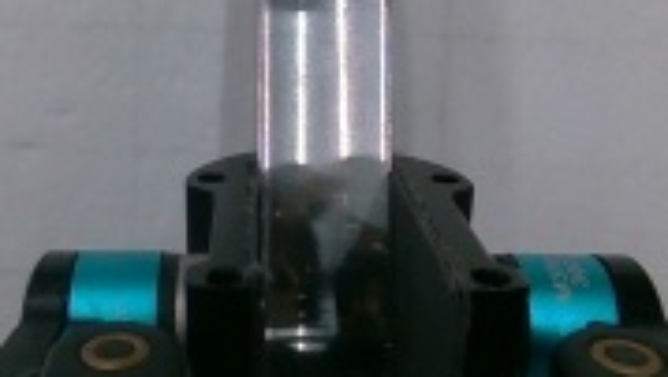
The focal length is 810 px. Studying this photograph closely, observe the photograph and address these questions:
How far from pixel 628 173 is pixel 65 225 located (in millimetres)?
88

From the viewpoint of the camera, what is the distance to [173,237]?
12.6 centimetres

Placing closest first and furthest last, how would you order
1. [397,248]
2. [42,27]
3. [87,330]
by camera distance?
[87,330], [397,248], [42,27]

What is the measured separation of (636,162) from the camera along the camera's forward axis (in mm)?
129

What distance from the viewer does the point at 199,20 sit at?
125 mm

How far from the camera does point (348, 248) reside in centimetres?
9.4

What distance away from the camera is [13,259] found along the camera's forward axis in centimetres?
12.5

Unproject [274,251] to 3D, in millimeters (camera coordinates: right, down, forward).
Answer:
(-7, 7, 93)

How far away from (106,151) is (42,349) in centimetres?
6.0

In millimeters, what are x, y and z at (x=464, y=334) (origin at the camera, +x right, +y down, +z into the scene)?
(11, 13, 73)

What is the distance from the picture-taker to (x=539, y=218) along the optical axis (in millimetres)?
129

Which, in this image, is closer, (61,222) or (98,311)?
(98,311)

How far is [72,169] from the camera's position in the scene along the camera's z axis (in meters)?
0.125

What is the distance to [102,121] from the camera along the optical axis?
12.5 centimetres

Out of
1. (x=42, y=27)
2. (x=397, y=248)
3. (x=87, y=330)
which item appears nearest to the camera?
(x=87, y=330)

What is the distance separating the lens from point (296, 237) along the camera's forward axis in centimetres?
9.4

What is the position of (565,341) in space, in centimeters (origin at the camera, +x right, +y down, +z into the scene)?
(2.0, 1.3, 7.3)

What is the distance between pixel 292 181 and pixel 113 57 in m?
0.046

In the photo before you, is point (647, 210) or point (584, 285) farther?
point (647, 210)

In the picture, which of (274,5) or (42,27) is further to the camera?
(42,27)

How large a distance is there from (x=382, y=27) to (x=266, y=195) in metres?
0.024
